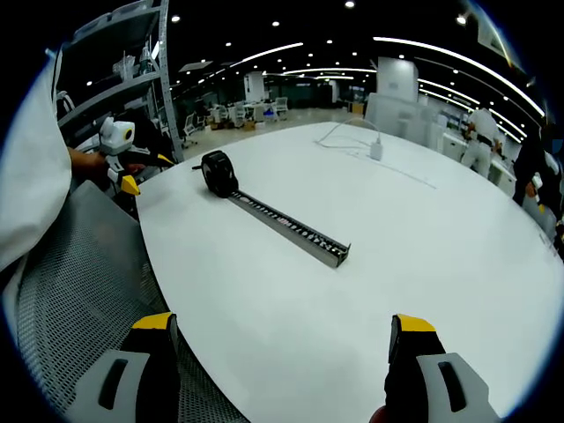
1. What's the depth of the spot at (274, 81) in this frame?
452.4 cm
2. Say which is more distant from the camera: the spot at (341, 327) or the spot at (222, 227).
the spot at (222, 227)
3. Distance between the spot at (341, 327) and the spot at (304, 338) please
3.7 cm
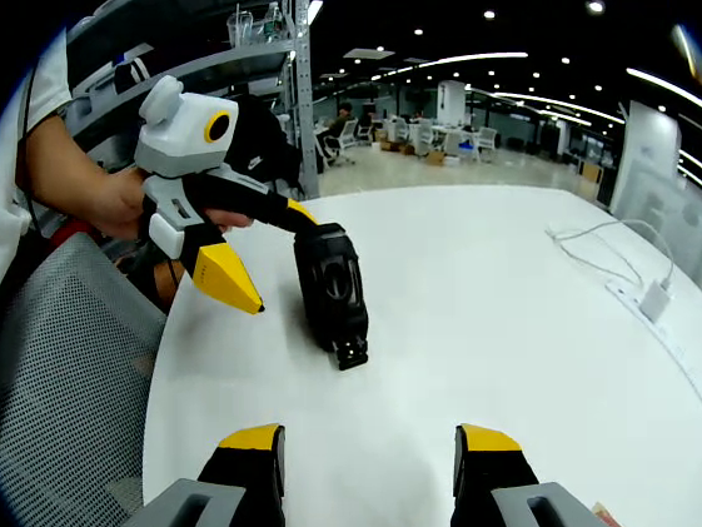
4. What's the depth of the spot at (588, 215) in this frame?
44.7 cm
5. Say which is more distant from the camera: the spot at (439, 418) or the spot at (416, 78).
the spot at (416, 78)
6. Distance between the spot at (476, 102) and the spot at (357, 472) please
610.3 cm
